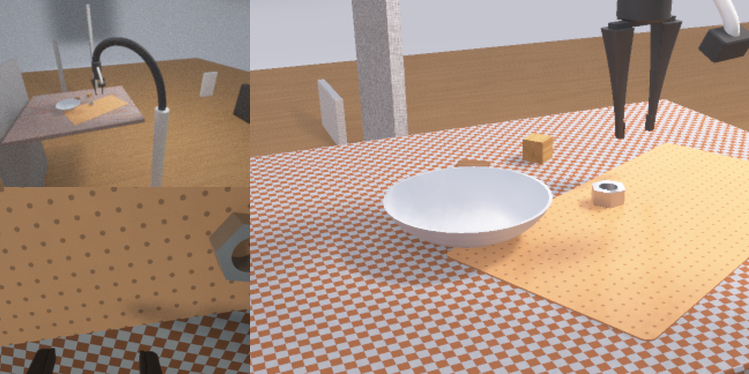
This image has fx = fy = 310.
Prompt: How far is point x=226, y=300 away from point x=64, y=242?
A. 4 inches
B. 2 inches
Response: A

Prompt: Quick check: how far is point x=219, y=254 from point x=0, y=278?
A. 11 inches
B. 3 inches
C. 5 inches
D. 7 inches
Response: C

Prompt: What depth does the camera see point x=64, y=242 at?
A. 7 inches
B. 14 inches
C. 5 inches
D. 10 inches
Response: A

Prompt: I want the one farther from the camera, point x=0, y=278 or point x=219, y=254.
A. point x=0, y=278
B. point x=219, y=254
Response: A

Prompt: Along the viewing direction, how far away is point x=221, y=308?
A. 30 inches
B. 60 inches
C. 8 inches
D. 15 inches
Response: C

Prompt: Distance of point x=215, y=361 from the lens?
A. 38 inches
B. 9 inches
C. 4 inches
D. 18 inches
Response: B

